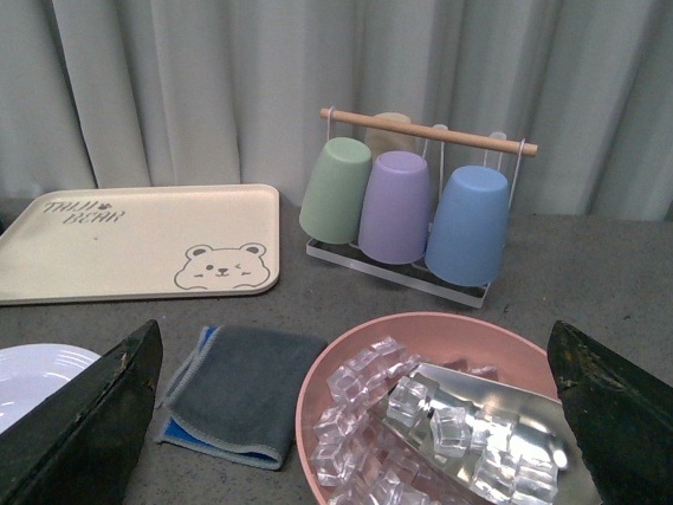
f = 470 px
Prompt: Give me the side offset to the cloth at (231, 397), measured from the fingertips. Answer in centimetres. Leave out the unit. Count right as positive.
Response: -8

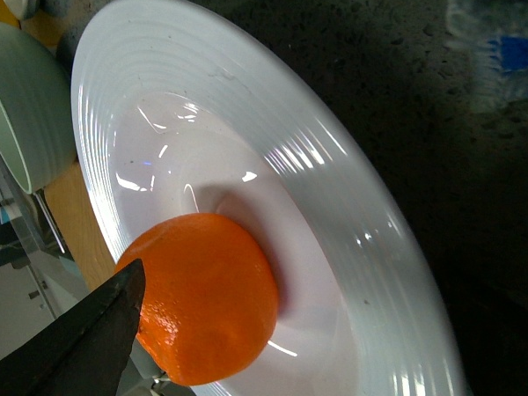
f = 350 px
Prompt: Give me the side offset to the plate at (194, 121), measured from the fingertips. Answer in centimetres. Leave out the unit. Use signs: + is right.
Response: -3

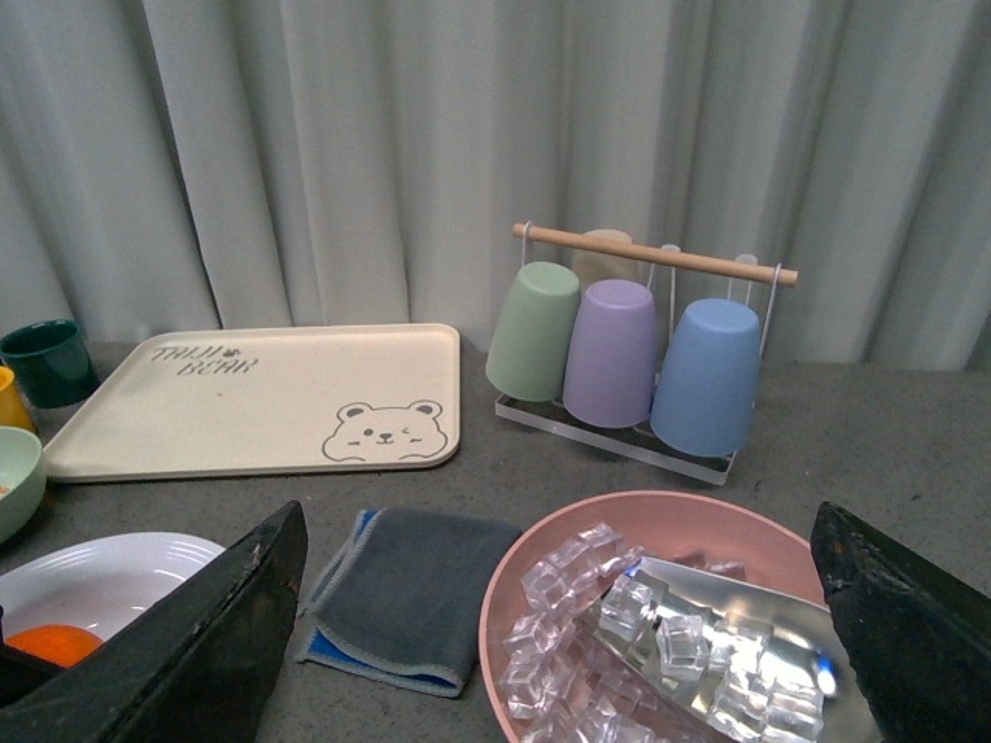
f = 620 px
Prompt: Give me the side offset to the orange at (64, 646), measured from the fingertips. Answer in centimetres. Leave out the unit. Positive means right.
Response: -25

